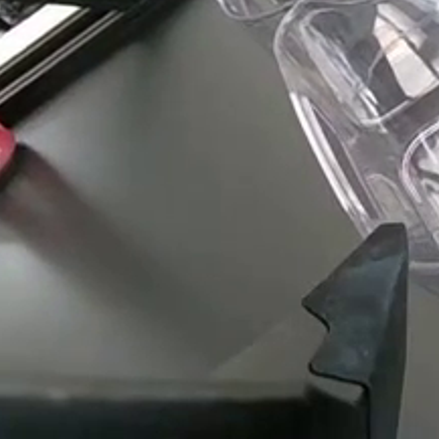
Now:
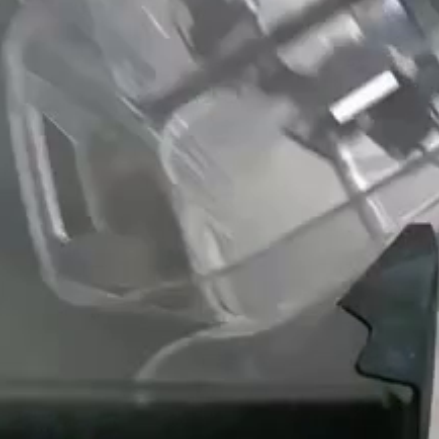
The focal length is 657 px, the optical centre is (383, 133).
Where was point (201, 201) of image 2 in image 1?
out of view
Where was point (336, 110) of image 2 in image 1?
out of view
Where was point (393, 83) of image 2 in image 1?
out of view
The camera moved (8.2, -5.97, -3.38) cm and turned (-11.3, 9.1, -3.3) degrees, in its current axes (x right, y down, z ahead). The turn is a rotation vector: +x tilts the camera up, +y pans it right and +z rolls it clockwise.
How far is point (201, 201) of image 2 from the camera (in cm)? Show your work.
Match in image 1: out of view, so can't triangulate
Estimated depth ≈ 36.0 cm
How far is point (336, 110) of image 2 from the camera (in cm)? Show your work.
Match in image 1: out of view, so can't triangulate
Estimated depth ≈ 36.4 cm
